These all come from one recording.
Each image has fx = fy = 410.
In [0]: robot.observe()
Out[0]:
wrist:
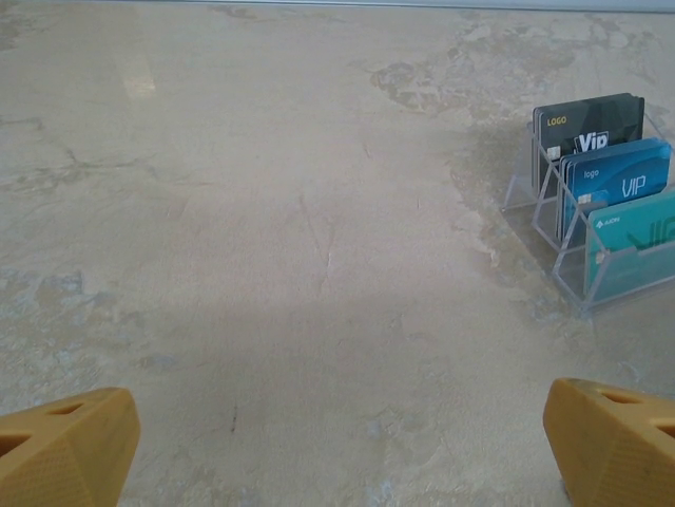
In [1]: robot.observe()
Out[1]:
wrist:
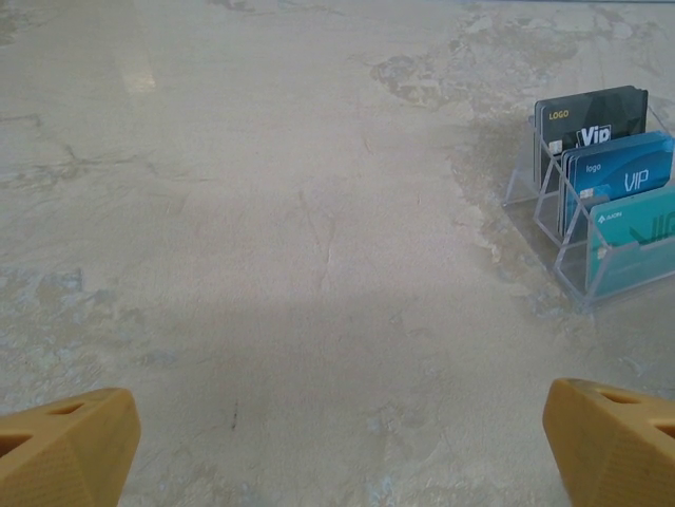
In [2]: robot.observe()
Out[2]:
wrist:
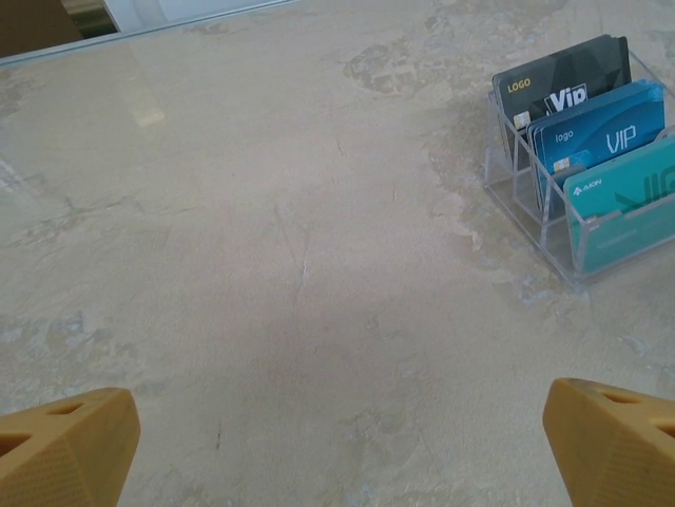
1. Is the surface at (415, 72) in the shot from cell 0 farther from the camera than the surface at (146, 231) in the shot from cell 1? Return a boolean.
true
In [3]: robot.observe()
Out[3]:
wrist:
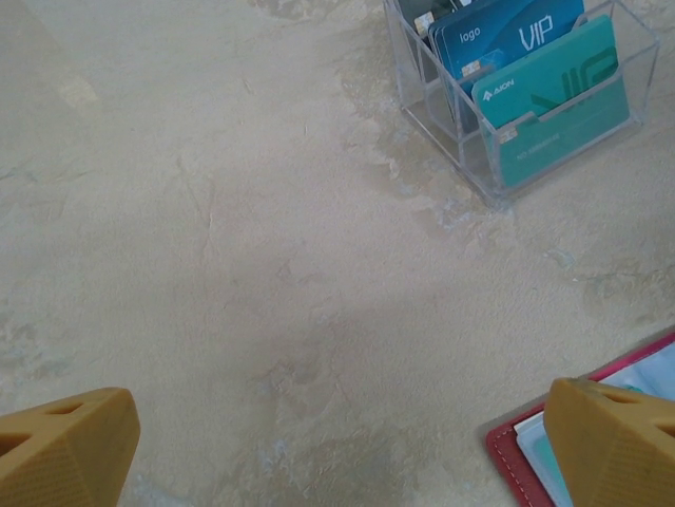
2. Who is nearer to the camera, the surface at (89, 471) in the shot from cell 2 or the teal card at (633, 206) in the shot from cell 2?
the surface at (89, 471) in the shot from cell 2
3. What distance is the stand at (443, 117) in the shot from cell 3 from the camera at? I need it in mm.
about 230 millimetres
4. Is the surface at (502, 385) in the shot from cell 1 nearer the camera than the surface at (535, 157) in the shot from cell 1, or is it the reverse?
the surface at (502, 385) in the shot from cell 1
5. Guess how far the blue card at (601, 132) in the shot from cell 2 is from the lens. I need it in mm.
about 242 millimetres
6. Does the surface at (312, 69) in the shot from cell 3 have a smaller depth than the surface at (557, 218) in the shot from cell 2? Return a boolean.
false
